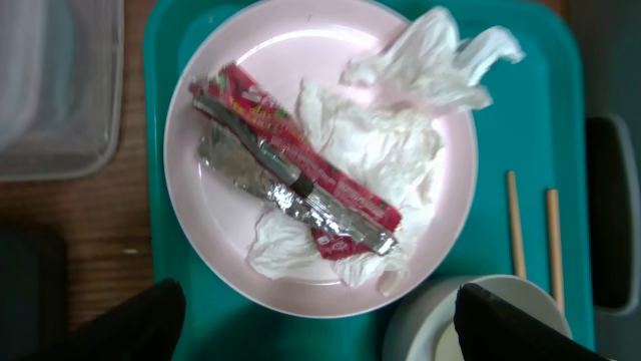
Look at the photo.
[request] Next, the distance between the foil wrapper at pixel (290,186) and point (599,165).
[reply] about 25.8 cm
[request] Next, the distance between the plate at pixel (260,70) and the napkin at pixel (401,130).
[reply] about 9.6 cm
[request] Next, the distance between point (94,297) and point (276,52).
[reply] about 16.8 cm
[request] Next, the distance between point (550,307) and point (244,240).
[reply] about 18.8 cm
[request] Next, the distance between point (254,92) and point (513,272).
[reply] about 22.6 cm
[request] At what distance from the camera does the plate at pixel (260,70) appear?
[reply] about 19.0 cm
